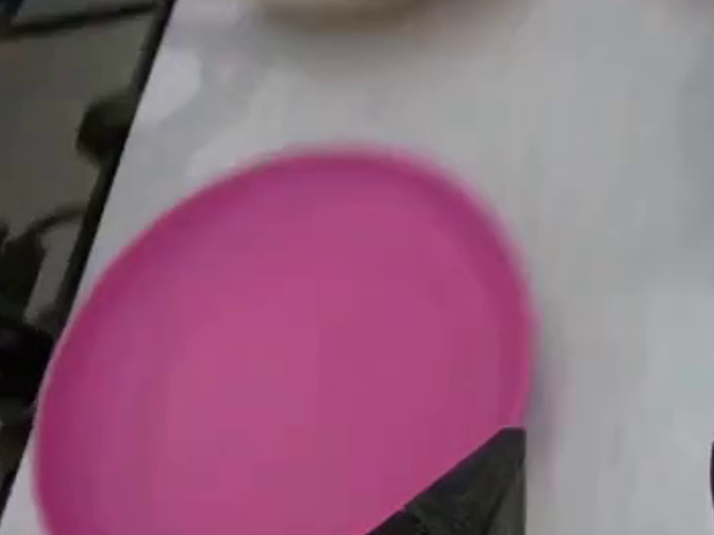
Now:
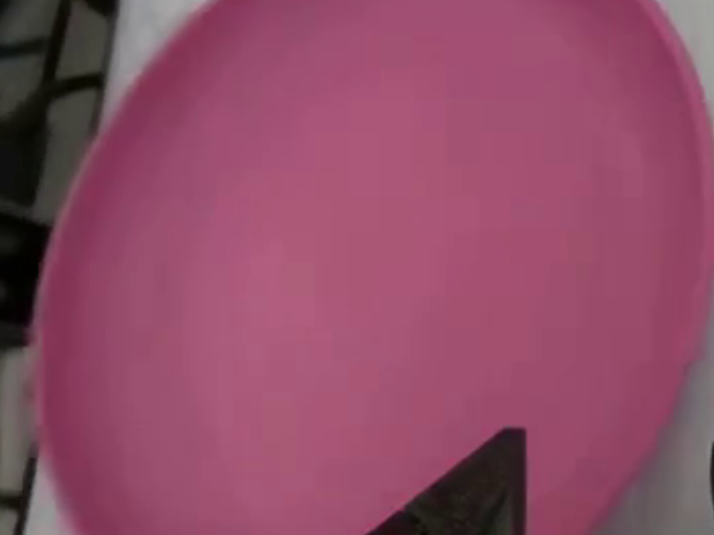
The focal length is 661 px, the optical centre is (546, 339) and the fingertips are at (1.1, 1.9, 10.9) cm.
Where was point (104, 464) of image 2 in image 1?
[80, 509]
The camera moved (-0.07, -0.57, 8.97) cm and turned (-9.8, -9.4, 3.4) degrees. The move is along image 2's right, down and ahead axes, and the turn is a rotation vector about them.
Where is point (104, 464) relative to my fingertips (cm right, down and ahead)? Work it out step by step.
Match in image 1: (80, 509)
Lens distortion: small
Corrected for the turn = (80, 509) rotated by (9.8, 9.4, -3.4) degrees = (244, 403)
Disparity in x = 244 − 104 = 140 px
Pixels from centre = 244 − 546 = -302 px
Depth = (focal length × move right − pixels from centre × move ahead) ÷ disparity = (661 × (-0.07) − (-302) × 8.97) ÷ 140 = (-46.27 − (-2708.94)) ÷ 140 = 2662.67 ÷ 140 = 19.0 cm
Right of the camera ≈ -12.9 cm
Down from the camera ≈ 3.6 cm
Offset = (right, down, depth) − fingertips = (-12.9, 3.6, 19.0) − (1.1, 1.9, 10.9) = (-14.0, 1.7, 8.1) cm
Between the fingers? no
